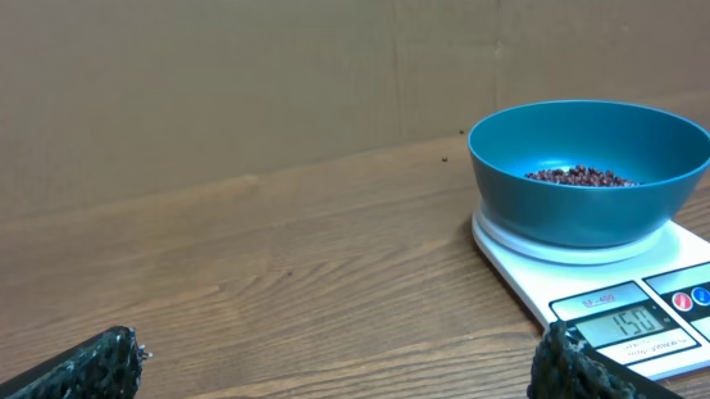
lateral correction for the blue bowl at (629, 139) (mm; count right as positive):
254
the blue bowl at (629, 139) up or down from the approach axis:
down
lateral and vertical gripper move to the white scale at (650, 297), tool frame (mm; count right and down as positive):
[211, 110]
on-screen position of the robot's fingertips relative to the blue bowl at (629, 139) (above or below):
below
